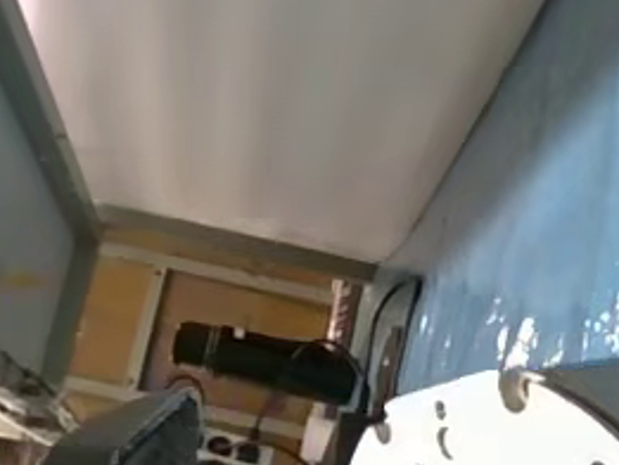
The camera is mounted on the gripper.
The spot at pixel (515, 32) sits 742 mm from the camera.
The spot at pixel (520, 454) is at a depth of 116 mm.
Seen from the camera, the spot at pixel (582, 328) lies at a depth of 437 mm.
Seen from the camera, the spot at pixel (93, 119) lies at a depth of 972 mm.
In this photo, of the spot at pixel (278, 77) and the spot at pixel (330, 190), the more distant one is the spot at pixel (330, 190).
